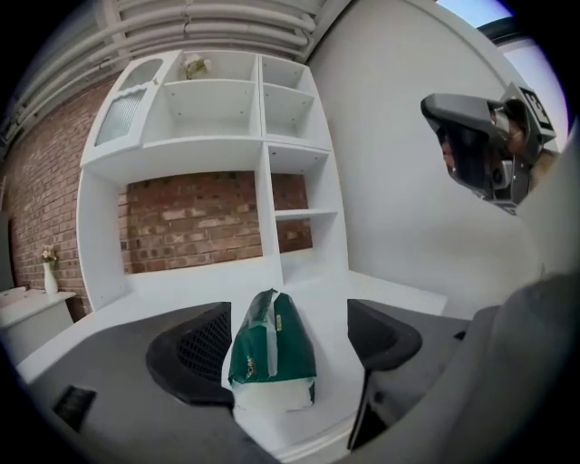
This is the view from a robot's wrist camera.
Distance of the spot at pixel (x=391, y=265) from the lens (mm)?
That's 671 mm.
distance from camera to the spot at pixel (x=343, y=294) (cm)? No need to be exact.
It's roughly 38 cm from the lens.
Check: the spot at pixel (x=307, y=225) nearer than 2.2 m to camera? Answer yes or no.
yes
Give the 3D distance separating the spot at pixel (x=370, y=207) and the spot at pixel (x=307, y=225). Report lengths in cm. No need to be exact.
About 41 cm apart.
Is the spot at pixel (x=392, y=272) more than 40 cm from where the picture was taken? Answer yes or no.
yes
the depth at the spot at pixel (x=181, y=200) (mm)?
Its depth is about 579 mm.
